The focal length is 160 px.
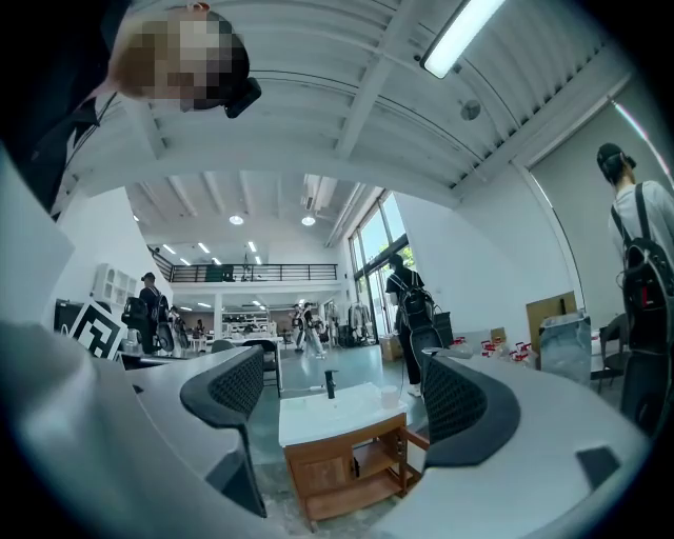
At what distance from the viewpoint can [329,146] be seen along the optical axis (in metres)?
1.364

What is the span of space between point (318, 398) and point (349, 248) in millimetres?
6120

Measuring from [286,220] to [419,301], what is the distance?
6.578 m

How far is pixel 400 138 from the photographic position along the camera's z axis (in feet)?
4.333

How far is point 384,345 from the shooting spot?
300.7cm

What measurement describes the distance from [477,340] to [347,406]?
1747 millimetres

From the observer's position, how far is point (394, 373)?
213.7 cm

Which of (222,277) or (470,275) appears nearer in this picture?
(470,275)

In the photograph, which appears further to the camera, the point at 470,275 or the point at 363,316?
the point at 363,316

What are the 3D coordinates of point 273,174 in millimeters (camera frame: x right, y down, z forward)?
(-2085, -3158, 4472)

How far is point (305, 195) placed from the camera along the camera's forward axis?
494.1 centimetres

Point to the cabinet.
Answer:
(349, 467)

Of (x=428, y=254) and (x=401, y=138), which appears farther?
(x=428, y=254)

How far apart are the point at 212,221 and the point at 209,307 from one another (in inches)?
147.88

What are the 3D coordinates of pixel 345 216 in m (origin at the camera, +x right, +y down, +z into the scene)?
(0.312, -2.081, 5.781)

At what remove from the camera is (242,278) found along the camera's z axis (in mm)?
5930

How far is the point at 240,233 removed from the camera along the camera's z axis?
5.974m

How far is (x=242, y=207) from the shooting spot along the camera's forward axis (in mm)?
5666
